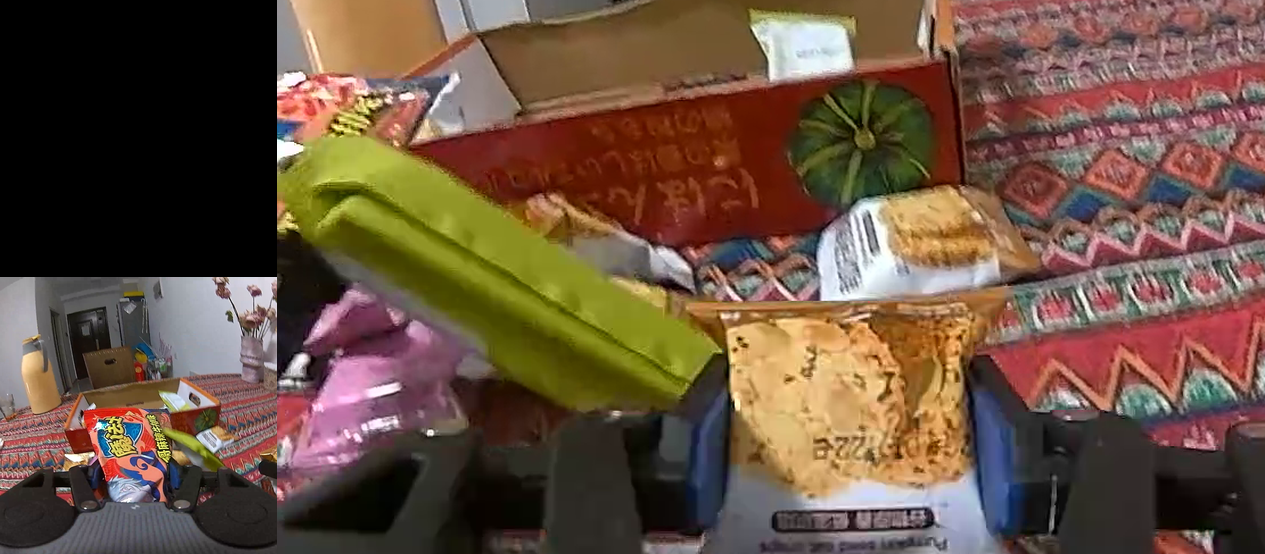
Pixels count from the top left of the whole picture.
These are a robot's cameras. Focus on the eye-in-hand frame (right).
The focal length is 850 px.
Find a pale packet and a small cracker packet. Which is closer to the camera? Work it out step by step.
Pale packet: at (805, 44), depth: about 42.8 cm
Small cracker packet: at (851, 379), depth: about 12.6 cm
Compare the depths: 12.6 < 42.8
Answer: small cracker packet
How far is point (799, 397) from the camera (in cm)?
12.5
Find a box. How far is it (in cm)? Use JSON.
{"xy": [680, 163], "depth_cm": 33.9}
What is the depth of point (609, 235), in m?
0.30
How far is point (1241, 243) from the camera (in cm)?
28.9
